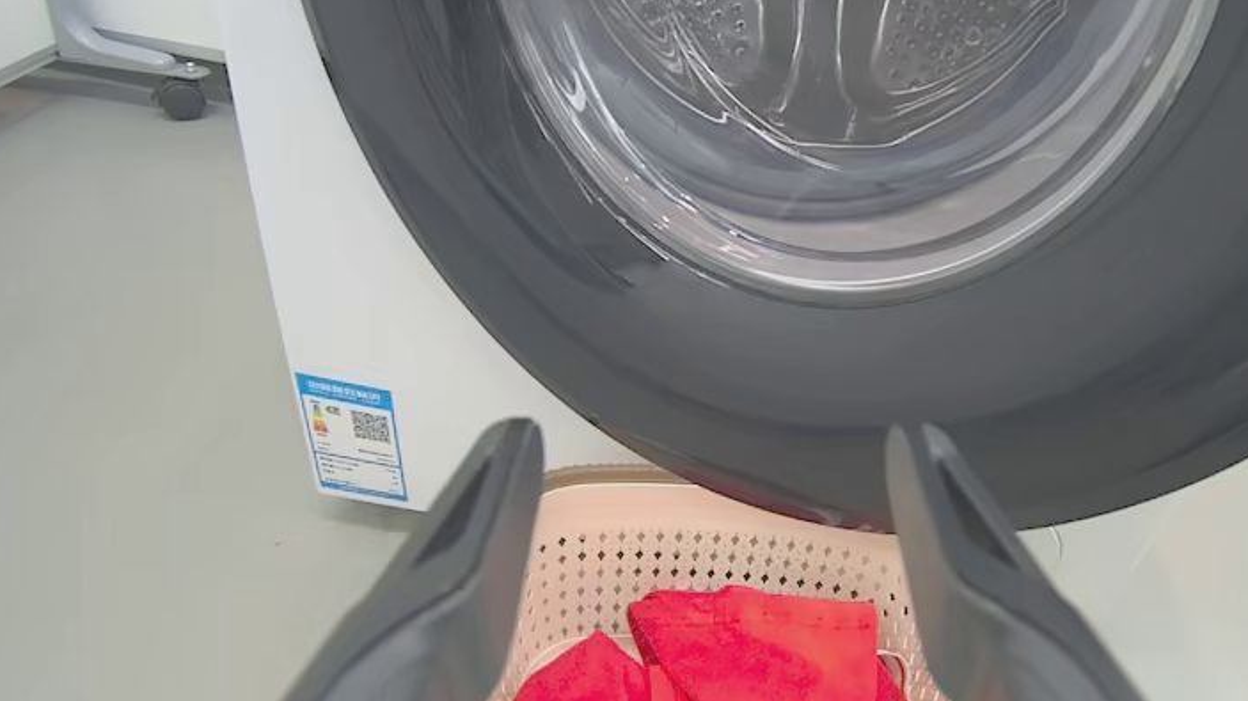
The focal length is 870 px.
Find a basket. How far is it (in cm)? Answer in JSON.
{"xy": [638, 535], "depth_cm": 50.5}
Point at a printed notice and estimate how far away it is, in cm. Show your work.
Location: (347, 410)
Edge pixels: (343, 382), (362, 496)
Size in the image = sqrt((362 - 343)**2 + (496 - 382)**2) = 116 px
Real size ~ 8.0 cm
Depth = focal length * real size / size in the image = 870 * 8.0 / 116 = 60.0 cm
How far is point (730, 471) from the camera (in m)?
0.43
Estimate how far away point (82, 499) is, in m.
0.53
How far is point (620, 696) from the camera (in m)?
0.44
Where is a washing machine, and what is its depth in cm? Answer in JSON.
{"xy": [954, 55], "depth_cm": 41.6}
